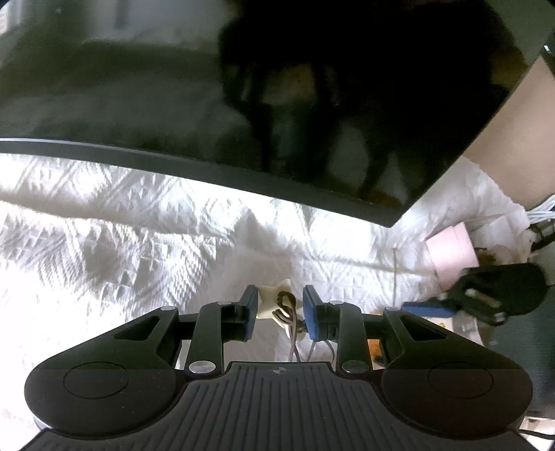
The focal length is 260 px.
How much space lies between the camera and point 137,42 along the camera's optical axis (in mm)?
91

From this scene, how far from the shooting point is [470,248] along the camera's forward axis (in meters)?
0.255

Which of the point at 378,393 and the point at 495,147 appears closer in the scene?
the point at 378,393

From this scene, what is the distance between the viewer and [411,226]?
0.299 metres

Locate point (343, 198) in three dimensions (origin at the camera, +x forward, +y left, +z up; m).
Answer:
(0.185, -0.047, 0.022)

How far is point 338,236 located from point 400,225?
0.299 feet

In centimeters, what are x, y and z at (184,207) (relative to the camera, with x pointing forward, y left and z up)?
(22.6, 8.6, 2.1)

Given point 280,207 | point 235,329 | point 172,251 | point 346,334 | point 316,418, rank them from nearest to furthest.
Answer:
point 316,418, point 346,334, point 235,329, point 172,251, point 280,207

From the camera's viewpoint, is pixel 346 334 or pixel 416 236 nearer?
pixel 346 334

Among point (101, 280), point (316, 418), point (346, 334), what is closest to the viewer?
point (316, 418)

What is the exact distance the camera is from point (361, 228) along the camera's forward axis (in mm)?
282

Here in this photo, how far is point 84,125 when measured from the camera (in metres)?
0.127

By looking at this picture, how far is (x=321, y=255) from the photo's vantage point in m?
0.266

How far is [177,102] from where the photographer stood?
124 millimetres

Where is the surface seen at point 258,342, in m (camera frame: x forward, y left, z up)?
(0.208, 0.018, -0.097)

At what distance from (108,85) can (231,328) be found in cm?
14.6

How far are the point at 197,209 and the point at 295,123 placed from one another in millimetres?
131

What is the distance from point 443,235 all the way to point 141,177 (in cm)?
35.7

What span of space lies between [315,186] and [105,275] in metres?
0.167

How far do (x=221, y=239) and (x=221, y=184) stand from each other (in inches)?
2.32

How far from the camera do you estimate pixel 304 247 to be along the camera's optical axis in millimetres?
261

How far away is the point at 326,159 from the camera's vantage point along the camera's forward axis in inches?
6.14

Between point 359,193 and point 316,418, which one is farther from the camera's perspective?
point 359,193
